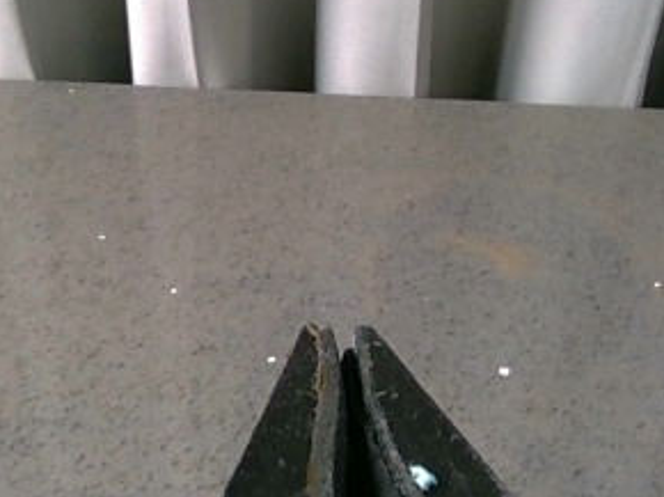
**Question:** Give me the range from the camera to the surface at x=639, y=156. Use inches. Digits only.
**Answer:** 24.0

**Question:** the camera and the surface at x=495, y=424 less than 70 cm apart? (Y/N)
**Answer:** Y

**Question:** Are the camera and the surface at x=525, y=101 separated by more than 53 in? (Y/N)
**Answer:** N

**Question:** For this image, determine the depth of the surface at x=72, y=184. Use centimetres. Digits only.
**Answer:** 54.7

